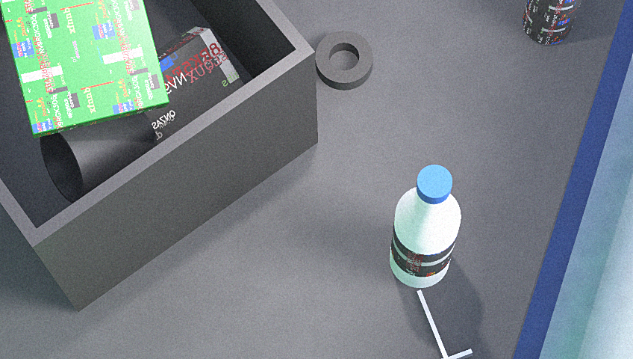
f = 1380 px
Prompt: What is the distance between the camera and the bottle located at [425, 229]?
Response: Approx. 123 cm.

Prompt: is the cup located at [95, 152] closer than 300 cm to the camera
True or false?
Response: True.

Prompt: Is point [267, 164] less than 69 cm from the camera? True or false?
Response: False.

Prompt: Kindly provide the distance between point [419, 192] and the cup located at [95, 152].
Response: Approx. 31 cm.

